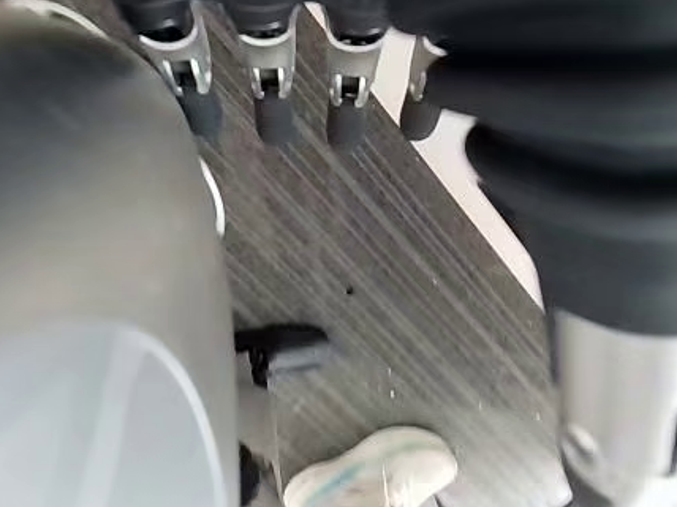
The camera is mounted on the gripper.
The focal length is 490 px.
- When you look at this photo, can you tell me which of the two, point (81, 152) or point (350, 190), is positioned farther away from the camera that took it?
- Point (350, 190)
- For this image, determine the depth of point (339, 215).
- About 69.1 cm
- So which is further, point (280, 300) or point (166, 463)?
- Point (280, 300)
- From where this photo was taken, how far away is point (38, 378)?
- About 7.3 cm
